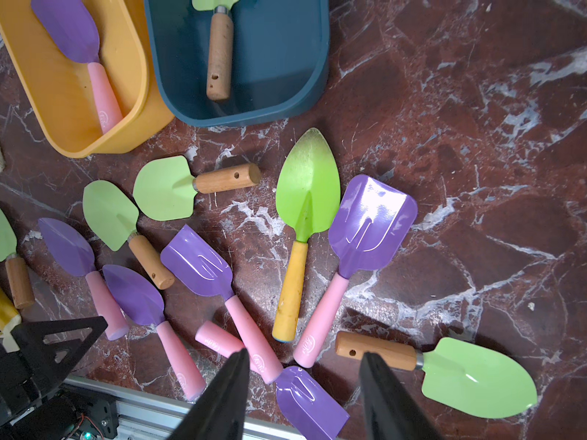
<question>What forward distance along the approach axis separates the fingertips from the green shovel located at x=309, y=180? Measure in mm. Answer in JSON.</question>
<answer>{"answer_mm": 196}</answer>
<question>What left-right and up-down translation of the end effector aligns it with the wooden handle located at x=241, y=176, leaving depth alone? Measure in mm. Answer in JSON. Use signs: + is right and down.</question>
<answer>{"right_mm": -66, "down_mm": -12}</answer>
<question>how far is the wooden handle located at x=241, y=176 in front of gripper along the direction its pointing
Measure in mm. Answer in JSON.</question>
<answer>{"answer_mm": 187}</answer>
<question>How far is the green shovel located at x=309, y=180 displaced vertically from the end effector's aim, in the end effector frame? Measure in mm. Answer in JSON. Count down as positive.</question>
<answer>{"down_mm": -5}</answer>
